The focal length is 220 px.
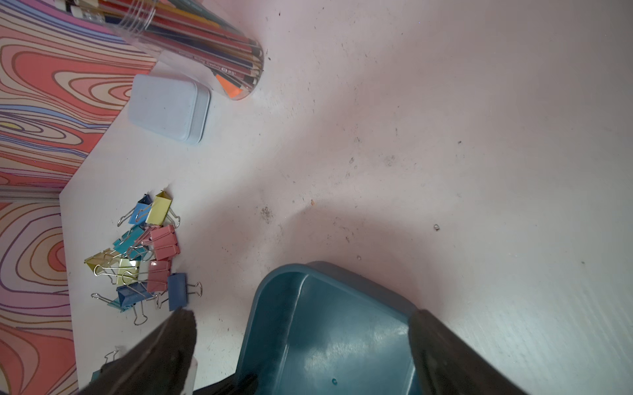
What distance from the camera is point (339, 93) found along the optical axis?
0.257 m

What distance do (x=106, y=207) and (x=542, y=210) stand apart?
737 millimetres

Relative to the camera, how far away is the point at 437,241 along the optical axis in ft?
0.669

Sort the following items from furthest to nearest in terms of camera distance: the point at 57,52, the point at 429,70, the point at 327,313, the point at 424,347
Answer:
the point at 57,52 → the point at 327,313 → the point at 429,70 → the point at 424,347

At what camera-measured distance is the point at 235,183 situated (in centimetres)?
32.7

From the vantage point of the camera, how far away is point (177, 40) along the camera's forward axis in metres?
0.235

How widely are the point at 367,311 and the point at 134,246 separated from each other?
1.387 ft

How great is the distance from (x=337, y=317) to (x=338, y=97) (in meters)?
0.232

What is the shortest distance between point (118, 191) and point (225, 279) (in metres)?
0.364

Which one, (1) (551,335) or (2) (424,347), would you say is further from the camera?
(1) (551,335)

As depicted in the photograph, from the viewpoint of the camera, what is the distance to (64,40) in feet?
1.292

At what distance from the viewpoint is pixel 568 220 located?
165 mm

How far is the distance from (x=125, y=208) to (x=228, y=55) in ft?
1.321

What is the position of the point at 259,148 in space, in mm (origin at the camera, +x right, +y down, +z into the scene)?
(-65, -63, 308)

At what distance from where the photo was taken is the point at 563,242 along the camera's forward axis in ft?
0.544

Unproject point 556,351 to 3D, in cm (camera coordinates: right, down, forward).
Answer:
(18.7, 10.7, 16.5)

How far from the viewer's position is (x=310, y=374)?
0.254 meters

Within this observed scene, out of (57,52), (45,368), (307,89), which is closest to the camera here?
(307,89)

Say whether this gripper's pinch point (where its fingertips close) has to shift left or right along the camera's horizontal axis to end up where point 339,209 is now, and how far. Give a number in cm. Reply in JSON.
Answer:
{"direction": "right", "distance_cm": 3.6}

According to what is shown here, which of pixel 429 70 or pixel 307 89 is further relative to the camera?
pixel 307 89

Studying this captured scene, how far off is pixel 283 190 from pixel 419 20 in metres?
0.222

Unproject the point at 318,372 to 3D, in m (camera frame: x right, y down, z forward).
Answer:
(0.014, 0.185, 0.250)

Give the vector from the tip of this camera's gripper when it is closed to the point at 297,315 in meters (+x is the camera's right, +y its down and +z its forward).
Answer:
(-0.011, 0.081, 0.171)

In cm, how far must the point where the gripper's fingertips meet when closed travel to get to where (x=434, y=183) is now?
17.5

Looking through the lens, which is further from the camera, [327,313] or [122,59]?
[122,59]

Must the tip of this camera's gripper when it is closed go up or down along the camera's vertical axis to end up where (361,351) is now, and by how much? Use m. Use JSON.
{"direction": "down", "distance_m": 0.099}

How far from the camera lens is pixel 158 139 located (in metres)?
0.429
